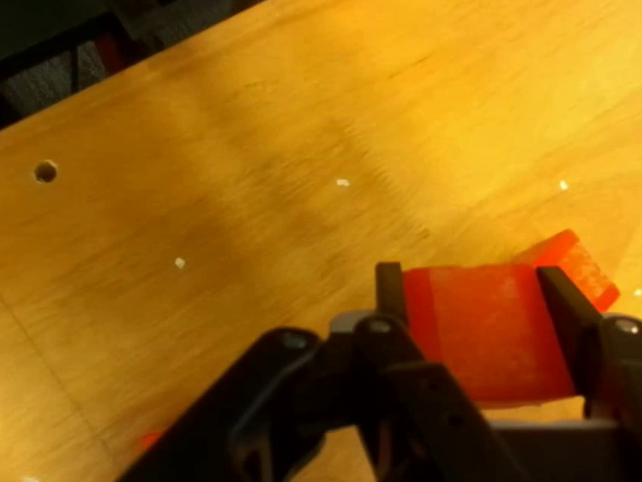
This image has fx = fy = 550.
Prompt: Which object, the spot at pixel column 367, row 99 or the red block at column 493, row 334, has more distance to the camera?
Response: the spot at pixel column 367, row 99

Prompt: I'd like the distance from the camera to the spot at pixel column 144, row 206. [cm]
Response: 25.1 centimetres

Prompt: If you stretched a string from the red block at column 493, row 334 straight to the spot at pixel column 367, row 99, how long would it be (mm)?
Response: 166 millimetres

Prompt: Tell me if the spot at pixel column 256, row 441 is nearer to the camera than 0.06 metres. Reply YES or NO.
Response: NO

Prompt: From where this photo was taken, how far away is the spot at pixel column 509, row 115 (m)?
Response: 0.283 metres

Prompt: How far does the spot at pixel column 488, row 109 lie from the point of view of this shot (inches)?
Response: 11.1 inches

